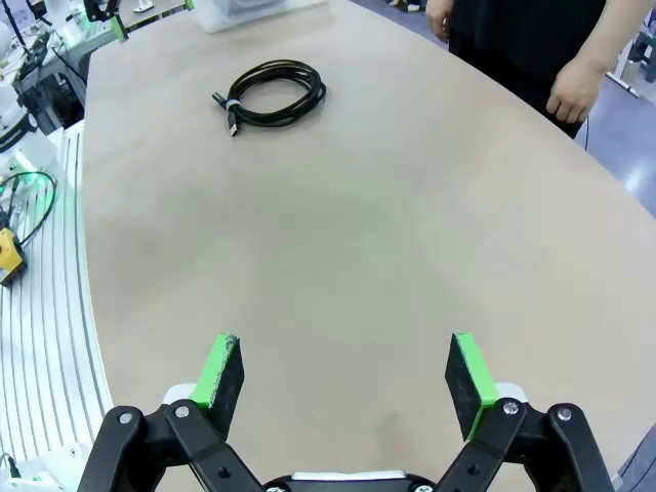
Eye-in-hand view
How much distance separates the camera from point 534,393? Roughly is fine.
around 10 inches
Along the viewing direction, how far away is point 32,203? Roughly is fine.
around 25 inches
Say the depth of point 18,321. Roughly is fine.
around 19 inches
